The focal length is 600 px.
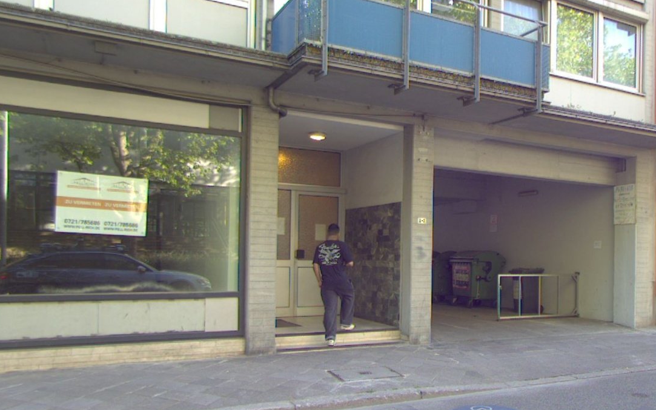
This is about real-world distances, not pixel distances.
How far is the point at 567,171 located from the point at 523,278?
322 cm

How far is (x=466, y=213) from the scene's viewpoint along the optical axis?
55.5ft

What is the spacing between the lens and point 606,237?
12.1 metres

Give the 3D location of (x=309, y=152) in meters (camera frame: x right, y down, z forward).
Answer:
(-0.31, -0.94, 11.43)

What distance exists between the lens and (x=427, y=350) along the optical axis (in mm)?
8519

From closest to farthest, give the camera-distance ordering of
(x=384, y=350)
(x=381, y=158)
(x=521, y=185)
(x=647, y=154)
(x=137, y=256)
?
1. (x=384, y=350)
2. (x=381, y=158)
3. (x=647, y=154)
4. (x=521, y=185)
5. (x=137, y=256)

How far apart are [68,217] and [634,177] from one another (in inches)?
396

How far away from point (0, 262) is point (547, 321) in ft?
52.3

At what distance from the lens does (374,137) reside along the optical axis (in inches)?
415

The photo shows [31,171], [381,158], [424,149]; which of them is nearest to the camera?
[424,149]

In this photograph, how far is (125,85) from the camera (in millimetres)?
7986

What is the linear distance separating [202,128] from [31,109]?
76.0 inches

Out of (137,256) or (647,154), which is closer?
(647,154)

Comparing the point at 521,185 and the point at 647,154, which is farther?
the point at 521,185

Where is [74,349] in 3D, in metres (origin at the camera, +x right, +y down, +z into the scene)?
(-3.03, 1.69, 7.60)

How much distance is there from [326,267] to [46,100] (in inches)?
157

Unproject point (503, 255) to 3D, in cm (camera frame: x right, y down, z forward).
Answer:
(463, 127, 1522)

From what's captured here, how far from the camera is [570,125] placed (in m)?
10.2

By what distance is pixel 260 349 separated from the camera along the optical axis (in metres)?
8.26

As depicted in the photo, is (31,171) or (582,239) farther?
(31,171)

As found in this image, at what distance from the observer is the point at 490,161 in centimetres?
1070

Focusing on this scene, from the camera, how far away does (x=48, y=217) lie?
7.50 metres

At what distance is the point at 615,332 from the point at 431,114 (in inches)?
201
